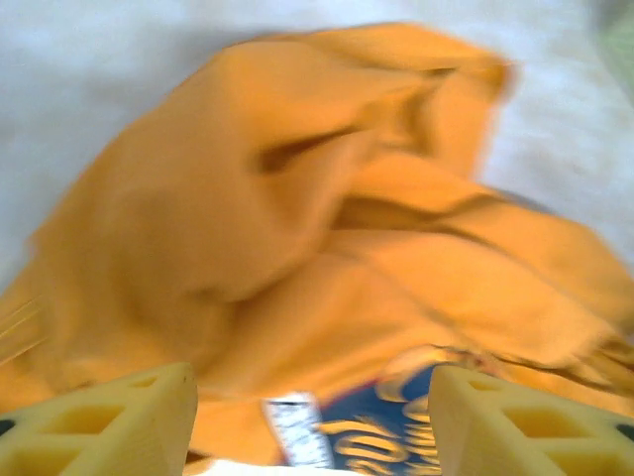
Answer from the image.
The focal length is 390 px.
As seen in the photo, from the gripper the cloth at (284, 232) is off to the left.
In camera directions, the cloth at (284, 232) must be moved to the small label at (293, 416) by 0cm right, 9cm down and 0cm forward.
